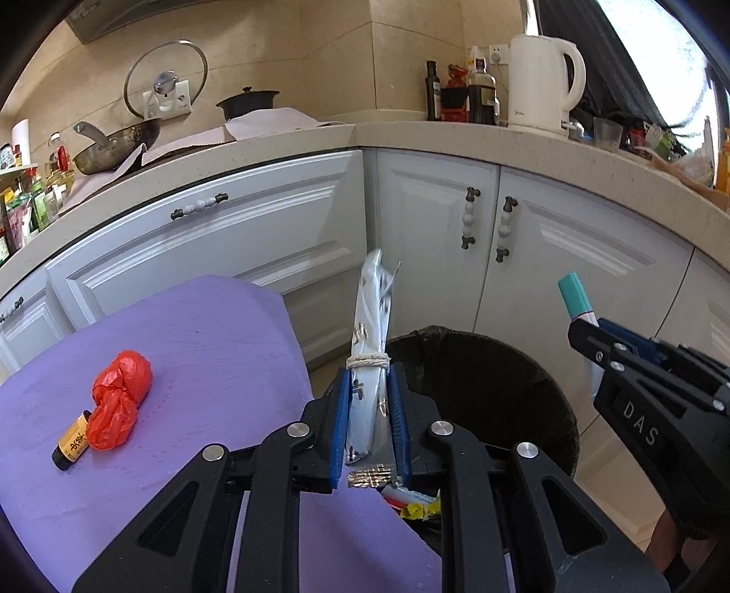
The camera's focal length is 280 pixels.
the silver wrapper located at (371, 347) distance from viewpoint ... 12.3 cm
depth difference (the spot at (188, 198) farther than the spot at (563, 211)) ... 9.9 cm
dist the silver wrapper located at (371, 347) to the spot at (188, 198) ... 50.3 cm
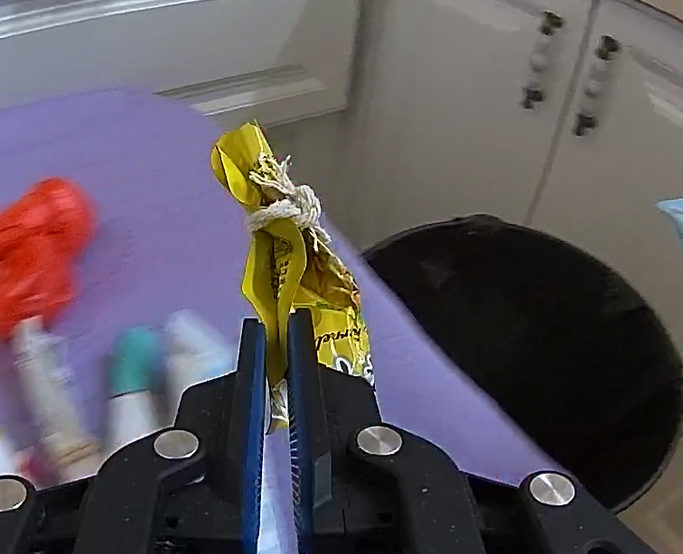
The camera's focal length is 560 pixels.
the yellow wrapper located at (288, 264) distance from viewpoint ... 13.7 cm
depth difference (the spot at (530, 366) farther than the red crumpled bag located at (33, 251)) ... 27.0 cm
dist the spot at (468, 118) to the spot at (231, 40) ... 32.8 cm
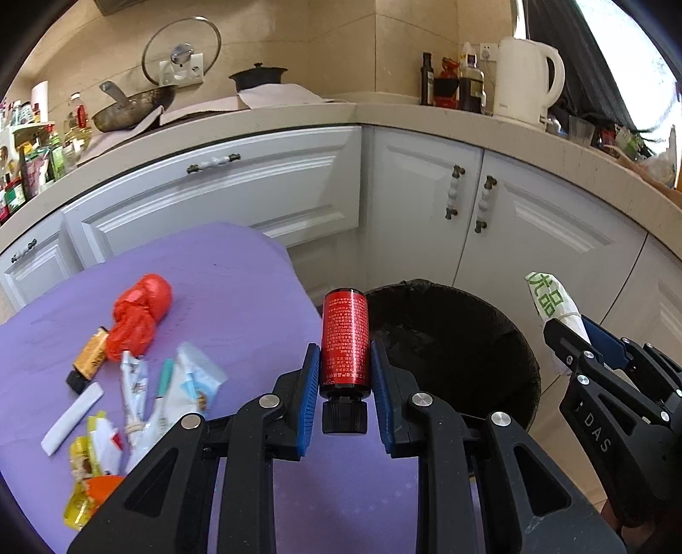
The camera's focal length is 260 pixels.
the black trash bin located at (490, 324) distance from viewpoint ... 32.0 cm
depth difference (the purple table located at (239, 273) farther than the red bottle located at (345, 341)) ... 14.8 cm
dist the black trash bin located at (490, 324) to the purple table located at (239, 273) ... 32.6 cm
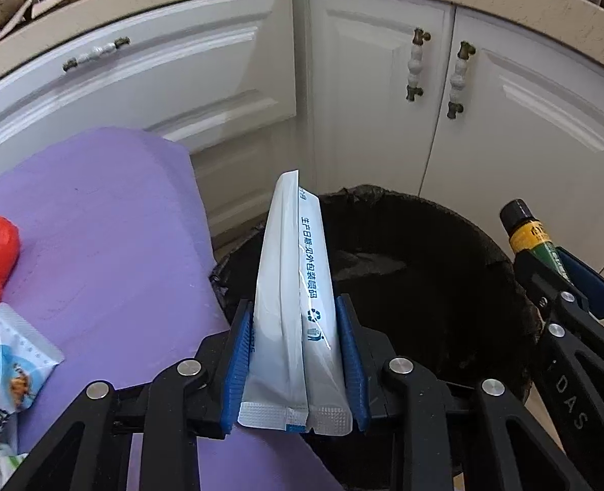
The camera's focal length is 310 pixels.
the black-lined trash bin located at (421, 275) distance from viewpoint ... 32.6 cm
depth difference (the purple table located at (102, 220) farther than the white sachet packet located at (292, 296)) ... 7.8 cm
dist the black-lined trash bin located at (421, 275) to the spot at (297, 84) ... 56.1 cm
